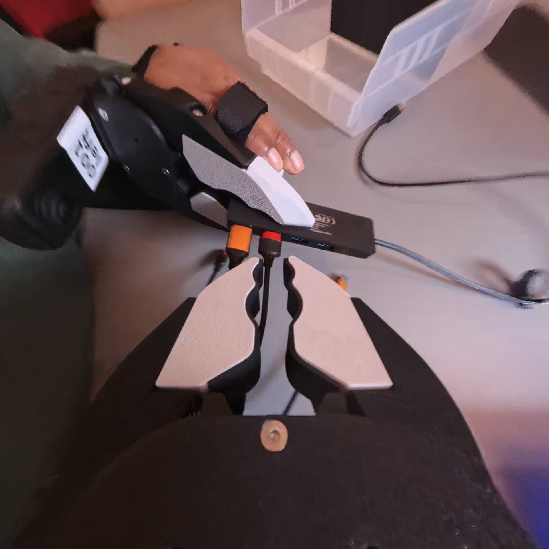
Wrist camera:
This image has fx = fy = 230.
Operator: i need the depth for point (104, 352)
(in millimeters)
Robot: 206
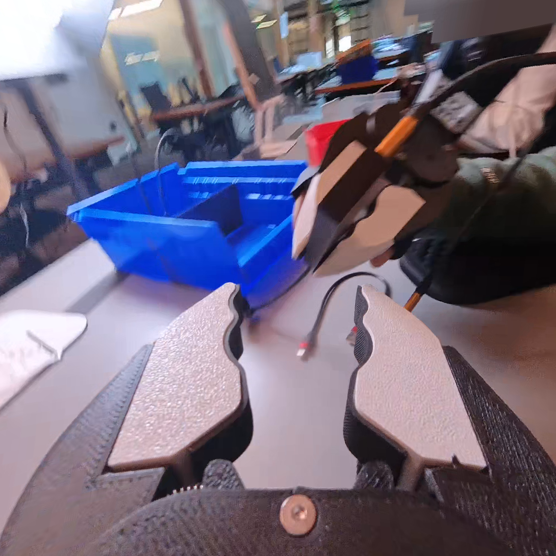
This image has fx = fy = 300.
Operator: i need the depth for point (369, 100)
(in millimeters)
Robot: 1295
